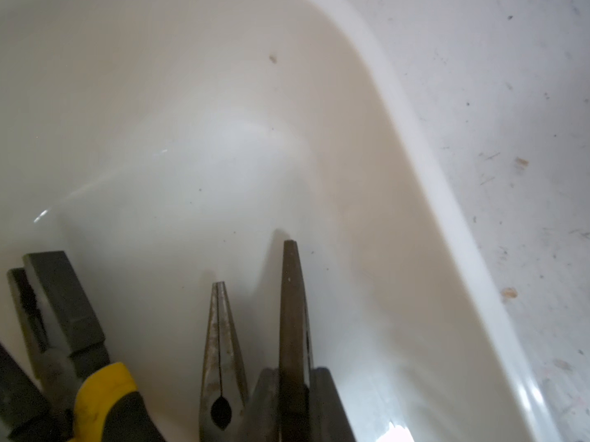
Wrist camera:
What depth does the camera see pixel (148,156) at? about 118 mm
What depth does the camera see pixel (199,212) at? about 117 mm
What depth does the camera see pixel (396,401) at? about 115 mm
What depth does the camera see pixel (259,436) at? about 64 mm
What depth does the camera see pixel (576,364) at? about 118 mm
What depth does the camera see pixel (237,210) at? about 117 mm
